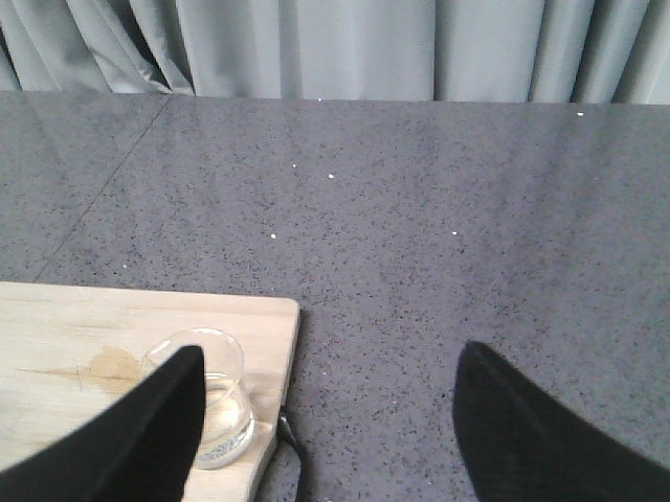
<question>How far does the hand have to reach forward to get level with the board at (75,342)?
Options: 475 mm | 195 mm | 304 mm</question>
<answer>195 mm</answer>
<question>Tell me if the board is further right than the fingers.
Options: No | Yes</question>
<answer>No</answer>
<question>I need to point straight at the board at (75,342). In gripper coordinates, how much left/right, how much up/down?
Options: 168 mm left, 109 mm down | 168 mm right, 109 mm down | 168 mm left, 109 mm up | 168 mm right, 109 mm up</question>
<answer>168 mm left, 109 mm down</answer>
